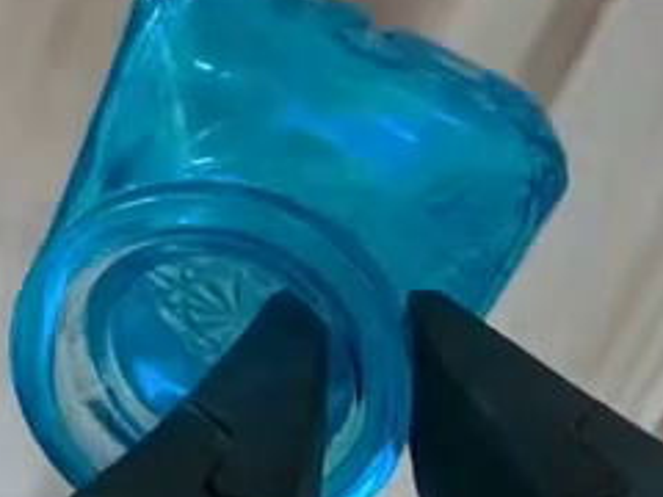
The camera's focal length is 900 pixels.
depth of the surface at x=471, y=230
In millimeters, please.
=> Around 120 mm
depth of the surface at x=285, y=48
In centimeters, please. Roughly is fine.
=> Around 12 cm
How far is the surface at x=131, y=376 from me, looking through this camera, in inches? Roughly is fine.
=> Around 4 in
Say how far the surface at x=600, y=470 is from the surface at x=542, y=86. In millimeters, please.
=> Around 239 mm
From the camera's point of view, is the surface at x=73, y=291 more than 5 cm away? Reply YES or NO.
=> YES
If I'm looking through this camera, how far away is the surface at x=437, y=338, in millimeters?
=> Around 93 mm
